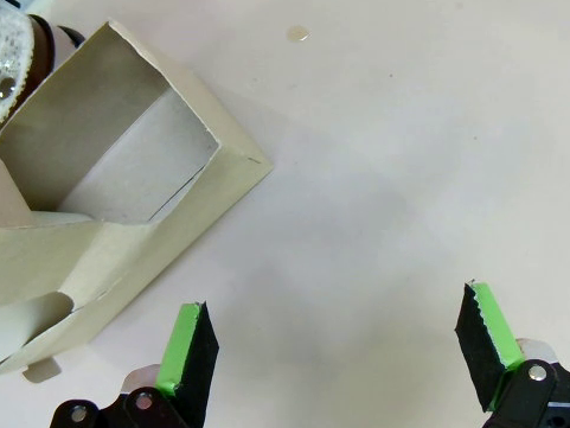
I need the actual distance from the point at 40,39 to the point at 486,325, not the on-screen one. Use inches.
9.6 in
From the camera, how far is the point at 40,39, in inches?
7.7 in
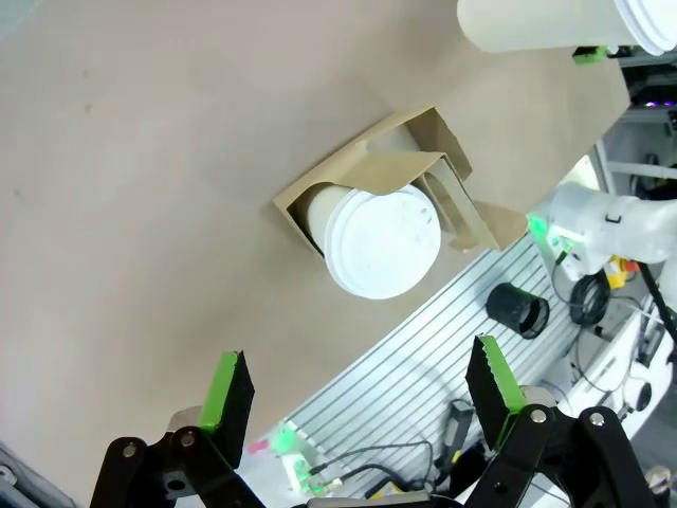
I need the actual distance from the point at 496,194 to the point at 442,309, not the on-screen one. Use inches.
10.5 in
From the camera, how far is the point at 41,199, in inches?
13.2 in
